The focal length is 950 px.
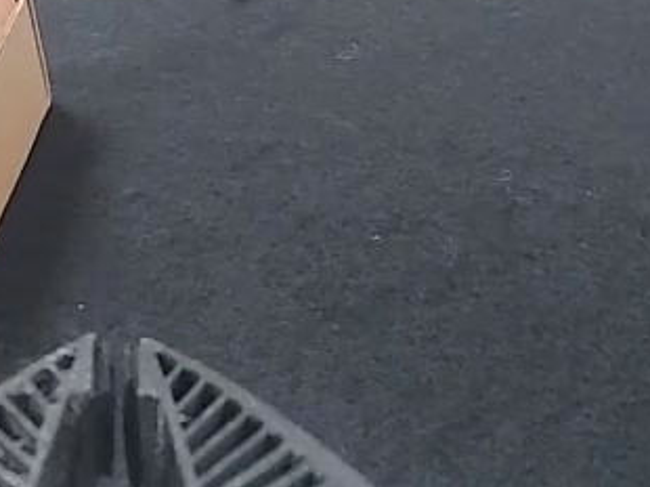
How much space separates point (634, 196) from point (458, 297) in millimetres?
66

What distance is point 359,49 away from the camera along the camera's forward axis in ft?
1.15

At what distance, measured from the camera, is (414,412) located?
24.6cm

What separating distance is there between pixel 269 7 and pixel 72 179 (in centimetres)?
11.6

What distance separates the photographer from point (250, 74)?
0.34 meters

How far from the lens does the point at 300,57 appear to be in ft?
1.14

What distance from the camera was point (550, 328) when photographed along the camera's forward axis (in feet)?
0.87

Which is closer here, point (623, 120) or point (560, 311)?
point (560, 311)

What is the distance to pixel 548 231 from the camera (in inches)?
11.31

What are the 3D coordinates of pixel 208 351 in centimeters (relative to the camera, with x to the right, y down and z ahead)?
(-3.1, 2.9, 25.8)

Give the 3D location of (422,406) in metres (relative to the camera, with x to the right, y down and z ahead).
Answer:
(0.024, 0.040, 0.247)

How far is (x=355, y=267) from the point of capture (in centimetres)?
27.8

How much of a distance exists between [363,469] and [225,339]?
2.06 inches

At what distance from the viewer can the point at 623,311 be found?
0.880 feet

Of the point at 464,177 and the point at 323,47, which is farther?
the point at 323,47

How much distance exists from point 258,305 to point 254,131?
0.08 m

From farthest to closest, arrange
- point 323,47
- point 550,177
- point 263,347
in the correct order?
point 323,47
point 550,177
point 263,347

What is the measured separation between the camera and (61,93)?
1.112 feet

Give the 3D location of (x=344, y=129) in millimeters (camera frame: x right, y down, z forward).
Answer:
(7, -38, 321)

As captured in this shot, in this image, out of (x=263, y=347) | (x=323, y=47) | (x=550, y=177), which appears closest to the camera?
(x=263, y=347)

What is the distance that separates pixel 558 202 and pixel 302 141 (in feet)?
0.27

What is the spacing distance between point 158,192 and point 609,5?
0.18 meters

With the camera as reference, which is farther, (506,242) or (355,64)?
(355,64)
